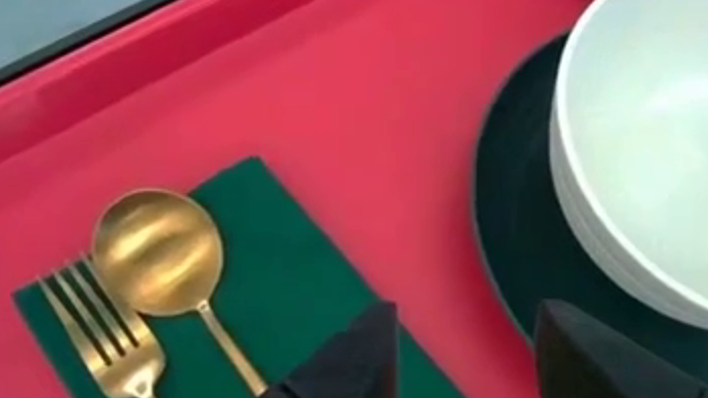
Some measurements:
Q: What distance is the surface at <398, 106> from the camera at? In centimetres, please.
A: ~32.5 centimetres
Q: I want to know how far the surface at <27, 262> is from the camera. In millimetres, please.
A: ~292 millimetres
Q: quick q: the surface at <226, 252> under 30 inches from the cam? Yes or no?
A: Yes
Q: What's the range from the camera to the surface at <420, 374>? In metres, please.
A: ~0.267 metres
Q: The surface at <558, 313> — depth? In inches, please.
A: ~3.7 inches
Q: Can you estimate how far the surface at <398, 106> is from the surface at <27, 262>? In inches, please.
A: ~7.2 inches
